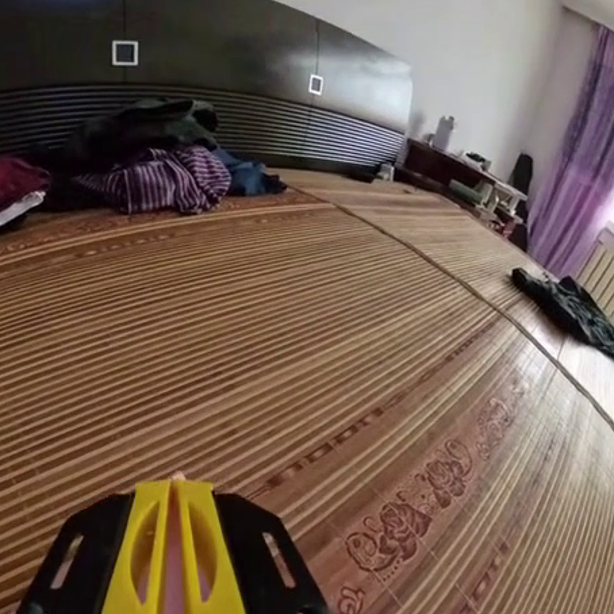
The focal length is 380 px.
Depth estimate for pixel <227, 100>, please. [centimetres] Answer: 148.0
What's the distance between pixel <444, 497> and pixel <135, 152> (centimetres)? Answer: 96.9
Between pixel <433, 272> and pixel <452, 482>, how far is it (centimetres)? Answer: 67.8
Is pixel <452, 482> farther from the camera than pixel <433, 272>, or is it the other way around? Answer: pixel <433, 272>
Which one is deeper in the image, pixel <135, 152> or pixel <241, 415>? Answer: pixel <135, 152>
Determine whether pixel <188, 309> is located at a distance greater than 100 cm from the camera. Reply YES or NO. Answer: NO
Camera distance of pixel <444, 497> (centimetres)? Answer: 43.8
